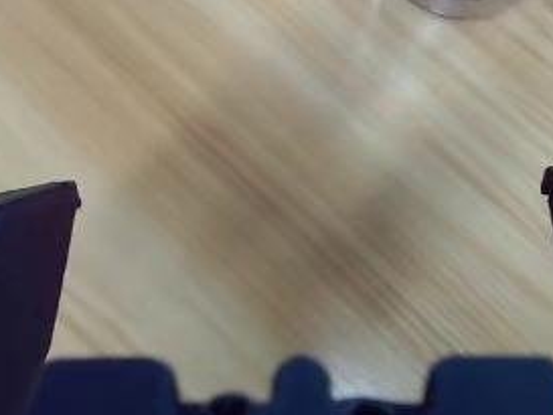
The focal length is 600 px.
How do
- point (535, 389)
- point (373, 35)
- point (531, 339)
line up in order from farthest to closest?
1. point (373, 35)
2. point (531, 339)
3. point (535, 389)

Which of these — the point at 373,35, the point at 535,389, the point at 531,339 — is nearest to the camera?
the point at 535,389

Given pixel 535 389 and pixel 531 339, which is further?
pixel 531 339

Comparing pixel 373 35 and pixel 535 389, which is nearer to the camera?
pixel 535 389

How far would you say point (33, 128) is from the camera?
0.244 m

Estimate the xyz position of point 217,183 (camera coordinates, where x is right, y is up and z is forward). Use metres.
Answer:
(-0.023, 0.010, 0.240)

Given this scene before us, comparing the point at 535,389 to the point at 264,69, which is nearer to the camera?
the point at 535,389

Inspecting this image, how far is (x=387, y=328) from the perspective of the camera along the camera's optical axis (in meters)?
0.230

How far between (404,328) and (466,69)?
0.110 meters

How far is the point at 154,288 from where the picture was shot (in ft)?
0.763

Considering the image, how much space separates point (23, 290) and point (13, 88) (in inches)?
6.86

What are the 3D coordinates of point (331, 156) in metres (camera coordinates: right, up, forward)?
(0.022, 0.020, 0.242)

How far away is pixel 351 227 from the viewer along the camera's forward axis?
237 mm

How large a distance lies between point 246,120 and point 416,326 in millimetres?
106

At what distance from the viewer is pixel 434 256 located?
0.235 metres

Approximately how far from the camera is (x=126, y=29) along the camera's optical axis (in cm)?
25.2

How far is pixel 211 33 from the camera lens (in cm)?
25.1

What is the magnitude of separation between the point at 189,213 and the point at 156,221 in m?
0.013

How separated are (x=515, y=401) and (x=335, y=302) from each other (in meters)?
0.180

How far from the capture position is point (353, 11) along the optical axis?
0.831 feet

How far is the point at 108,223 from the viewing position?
0.237 metres

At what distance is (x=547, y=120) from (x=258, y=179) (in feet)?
0.400

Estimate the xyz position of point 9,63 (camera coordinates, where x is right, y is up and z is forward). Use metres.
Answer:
(-0.108, 0.058, 0.249)
